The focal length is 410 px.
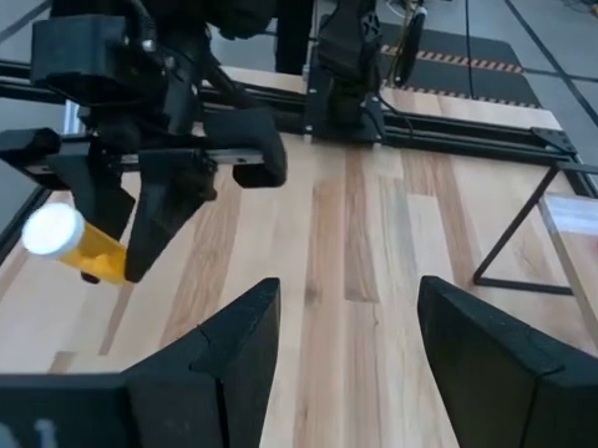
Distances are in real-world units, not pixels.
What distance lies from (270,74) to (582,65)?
10.352 ft

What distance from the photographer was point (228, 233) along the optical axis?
488 millimetres

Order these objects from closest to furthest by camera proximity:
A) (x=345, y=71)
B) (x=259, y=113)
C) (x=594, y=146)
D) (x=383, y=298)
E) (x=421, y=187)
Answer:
(x=259, y=113) < (x=383, y=298) < (x=345, y=71) < (x=421, y=187) < (x=594, y=146)

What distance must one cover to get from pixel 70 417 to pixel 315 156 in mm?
580

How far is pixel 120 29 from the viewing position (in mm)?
206

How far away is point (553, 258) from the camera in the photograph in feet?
1.674

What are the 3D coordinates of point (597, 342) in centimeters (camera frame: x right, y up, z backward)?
(20.8, -8.3, -27.1)

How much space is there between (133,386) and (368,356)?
388mm

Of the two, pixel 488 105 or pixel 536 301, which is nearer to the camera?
pixel 536 301

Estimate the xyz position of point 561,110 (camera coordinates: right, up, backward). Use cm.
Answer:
(161.8, 70.3, -242.0)

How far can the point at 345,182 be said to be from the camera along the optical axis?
1.869ft

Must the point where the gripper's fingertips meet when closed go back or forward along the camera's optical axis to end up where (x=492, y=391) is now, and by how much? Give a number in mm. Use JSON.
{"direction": "back", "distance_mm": 40}

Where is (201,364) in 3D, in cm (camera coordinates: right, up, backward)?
(-1.5, -2.1, -6.2)

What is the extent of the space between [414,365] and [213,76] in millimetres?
453

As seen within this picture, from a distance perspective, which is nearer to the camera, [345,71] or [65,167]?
[65,167]

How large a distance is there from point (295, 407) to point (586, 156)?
7.859 feet

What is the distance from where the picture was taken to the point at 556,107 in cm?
242.6

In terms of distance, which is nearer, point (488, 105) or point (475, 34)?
point (488, 105)

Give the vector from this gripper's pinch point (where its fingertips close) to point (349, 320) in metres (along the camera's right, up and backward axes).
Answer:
(0.039, -0.083, -0.316)

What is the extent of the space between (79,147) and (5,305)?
0.245 meters

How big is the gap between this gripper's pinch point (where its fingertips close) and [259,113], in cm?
15.4

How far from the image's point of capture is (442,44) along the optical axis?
2.860 meters

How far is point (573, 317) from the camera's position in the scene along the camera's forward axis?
0.451 metres

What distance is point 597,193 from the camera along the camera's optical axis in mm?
570

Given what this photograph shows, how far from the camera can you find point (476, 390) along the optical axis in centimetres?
7.4

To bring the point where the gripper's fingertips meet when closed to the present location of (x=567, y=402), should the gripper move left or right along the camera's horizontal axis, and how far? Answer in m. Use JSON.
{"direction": "right", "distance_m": 0.020}

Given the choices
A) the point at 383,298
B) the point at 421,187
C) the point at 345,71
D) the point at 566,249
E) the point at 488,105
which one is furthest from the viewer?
the point at 488,105
